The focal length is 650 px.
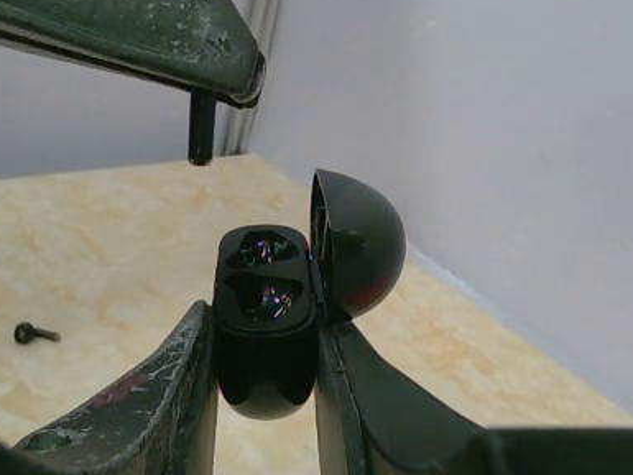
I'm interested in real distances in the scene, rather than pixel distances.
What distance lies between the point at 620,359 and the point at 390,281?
571mm

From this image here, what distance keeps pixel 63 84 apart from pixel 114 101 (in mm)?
72

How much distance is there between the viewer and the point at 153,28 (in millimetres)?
136

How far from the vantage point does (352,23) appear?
31.08 inches

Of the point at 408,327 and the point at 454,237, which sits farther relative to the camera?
the point at 454,237

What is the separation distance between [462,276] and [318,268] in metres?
0.627

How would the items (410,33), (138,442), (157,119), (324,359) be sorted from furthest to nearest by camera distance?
(157,119) > (410,33) > (324,359) > (138,442)

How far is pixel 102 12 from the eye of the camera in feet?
0.438

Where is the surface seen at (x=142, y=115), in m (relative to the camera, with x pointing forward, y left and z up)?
(0.845, 0.231, 0.162)

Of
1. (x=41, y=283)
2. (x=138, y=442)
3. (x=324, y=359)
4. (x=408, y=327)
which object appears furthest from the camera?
(x=408, y=327)

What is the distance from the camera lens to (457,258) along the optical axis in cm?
74.1

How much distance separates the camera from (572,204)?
2.062 ft

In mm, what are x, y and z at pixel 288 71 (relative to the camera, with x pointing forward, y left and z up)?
(888, 39, 230)

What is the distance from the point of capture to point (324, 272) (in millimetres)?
130

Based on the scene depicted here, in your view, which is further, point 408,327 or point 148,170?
point 148,170

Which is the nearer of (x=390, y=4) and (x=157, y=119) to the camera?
(x=390, y=4)

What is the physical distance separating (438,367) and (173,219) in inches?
12.67

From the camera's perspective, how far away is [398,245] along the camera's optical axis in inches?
5.14

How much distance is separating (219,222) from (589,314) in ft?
1.302

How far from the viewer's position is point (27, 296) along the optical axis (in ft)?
1.739

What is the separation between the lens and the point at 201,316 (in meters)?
0.132

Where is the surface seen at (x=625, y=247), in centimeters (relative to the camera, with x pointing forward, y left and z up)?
(59.9, -28.3, -0.9)
